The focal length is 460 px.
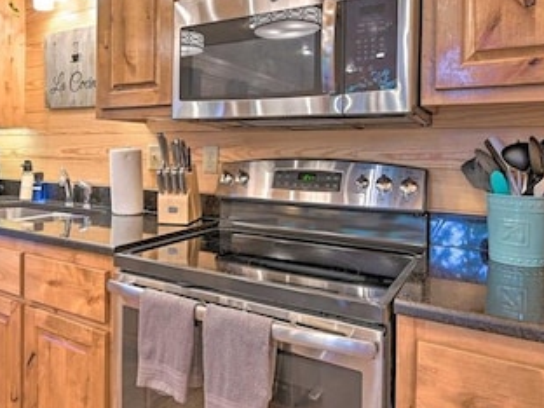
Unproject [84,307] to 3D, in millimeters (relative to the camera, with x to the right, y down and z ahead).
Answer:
(-606, 328, 1440)

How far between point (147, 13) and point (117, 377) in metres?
1.26

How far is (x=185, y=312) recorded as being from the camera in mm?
1192

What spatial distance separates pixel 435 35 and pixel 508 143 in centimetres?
46

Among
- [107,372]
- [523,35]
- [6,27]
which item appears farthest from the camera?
[6,27]

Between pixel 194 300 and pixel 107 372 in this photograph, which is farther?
pixel 107 372

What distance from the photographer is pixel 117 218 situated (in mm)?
1891

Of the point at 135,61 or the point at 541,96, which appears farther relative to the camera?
the point at 135,61

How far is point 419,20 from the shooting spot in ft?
3.98

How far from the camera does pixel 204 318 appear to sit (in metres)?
1.16

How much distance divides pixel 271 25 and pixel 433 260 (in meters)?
0.84

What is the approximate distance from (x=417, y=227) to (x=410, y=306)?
0.56 metres

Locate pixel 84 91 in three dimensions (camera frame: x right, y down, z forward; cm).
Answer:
(-98, -58, 222)

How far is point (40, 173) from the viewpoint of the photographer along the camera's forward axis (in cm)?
246

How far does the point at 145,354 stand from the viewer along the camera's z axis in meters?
1.27

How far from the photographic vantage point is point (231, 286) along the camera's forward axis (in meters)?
1.16

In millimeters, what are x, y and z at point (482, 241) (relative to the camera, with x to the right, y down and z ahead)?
(620, 103, 1510)

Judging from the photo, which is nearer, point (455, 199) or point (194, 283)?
point (194, 283)

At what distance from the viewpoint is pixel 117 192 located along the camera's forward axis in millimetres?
1915

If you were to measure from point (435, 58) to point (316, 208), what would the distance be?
0.64 meters

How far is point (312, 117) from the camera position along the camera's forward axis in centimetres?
139

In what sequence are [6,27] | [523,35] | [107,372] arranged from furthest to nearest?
[6,27] → [107,372] → [523,35]

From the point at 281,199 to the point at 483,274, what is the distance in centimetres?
69
